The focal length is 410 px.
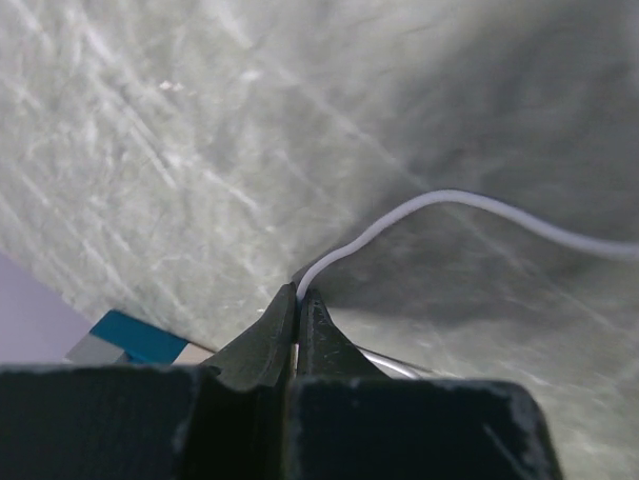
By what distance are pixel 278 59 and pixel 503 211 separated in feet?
0.205

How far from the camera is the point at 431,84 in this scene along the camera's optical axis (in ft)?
0.274

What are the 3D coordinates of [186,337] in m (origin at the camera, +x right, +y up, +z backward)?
(-0.077, -0.056, -0.237)

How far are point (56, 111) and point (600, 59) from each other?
0.536 feet

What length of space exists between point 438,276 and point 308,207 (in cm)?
4.2

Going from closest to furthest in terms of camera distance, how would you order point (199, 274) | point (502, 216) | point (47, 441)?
point (47, 441) < point (502, 216) < point (199, 274)

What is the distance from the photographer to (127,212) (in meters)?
0.172

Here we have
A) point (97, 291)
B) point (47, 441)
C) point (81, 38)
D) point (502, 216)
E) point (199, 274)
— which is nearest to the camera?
point (47, 441)

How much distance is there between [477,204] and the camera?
0.317 feet

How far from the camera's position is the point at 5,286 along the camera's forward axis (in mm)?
314

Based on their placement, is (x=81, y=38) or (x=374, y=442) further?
(x=81, y=38)

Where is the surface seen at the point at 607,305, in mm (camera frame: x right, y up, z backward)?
(70, -16, -99)

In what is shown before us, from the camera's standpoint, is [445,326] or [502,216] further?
[445,326]

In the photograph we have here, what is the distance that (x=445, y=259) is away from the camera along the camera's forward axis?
0.112 m

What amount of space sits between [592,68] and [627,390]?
9.3 centimetres

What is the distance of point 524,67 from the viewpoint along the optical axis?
2.92 inches

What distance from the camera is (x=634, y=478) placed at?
0.453ft

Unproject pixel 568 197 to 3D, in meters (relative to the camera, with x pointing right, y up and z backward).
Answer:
(0.052, 0.009, -0.086)

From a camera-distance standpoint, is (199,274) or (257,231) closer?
(257,231)

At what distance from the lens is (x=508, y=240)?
0.099 meters

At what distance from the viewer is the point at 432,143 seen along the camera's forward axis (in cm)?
9.2

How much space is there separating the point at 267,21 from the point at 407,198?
52 millimetres
